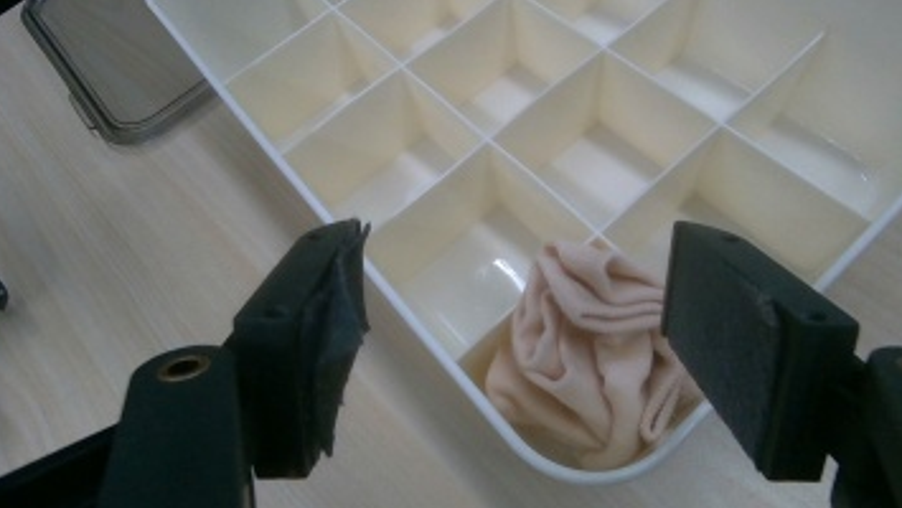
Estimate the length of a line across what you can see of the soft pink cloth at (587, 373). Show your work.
Actual size ≈ 5.8 cm
Endpoints: (551, 433), (648, 275)
Size in pixels = √((648 − 551)² + (433 − 275)²) = 185 px
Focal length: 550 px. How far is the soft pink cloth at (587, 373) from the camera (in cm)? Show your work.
Distance = focal length × actual size ÷ size in pixels = 550 × 5.8 ÷ 185 = 17.2 cm
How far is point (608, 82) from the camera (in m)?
0.24
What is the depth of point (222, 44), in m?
0.29
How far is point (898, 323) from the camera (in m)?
0.21
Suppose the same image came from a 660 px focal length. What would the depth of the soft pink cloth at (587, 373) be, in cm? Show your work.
Distance = focal length × actual size ÷ size in pixels = 660 × 5.8 ÷ 185 = 20.7 cm
